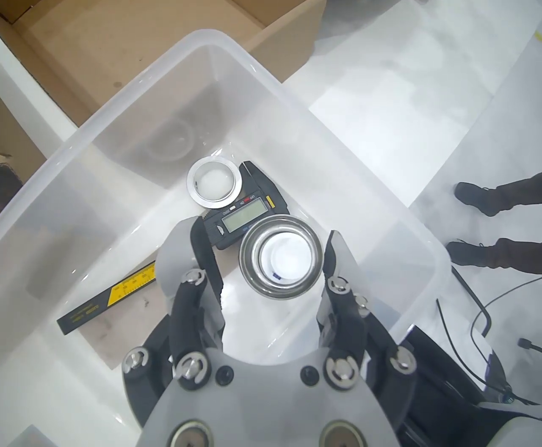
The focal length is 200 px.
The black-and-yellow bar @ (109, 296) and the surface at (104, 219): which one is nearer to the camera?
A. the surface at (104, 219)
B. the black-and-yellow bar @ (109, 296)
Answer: A. the surface at (104, 219)
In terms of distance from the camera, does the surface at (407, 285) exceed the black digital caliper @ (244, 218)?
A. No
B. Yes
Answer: A. No
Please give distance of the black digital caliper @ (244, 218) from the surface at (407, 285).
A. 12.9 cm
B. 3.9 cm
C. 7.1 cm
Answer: A. 12.9 cm
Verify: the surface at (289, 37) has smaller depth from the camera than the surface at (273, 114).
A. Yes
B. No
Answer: B. No
